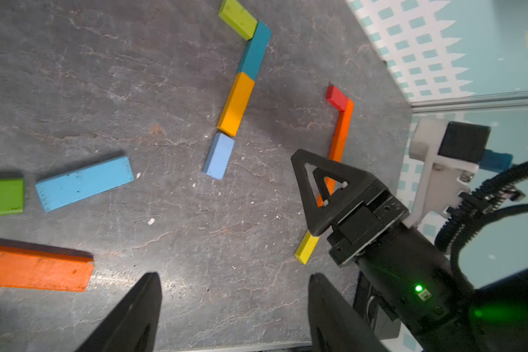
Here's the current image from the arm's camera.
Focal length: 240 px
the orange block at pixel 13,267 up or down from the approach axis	down
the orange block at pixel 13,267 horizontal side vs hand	left
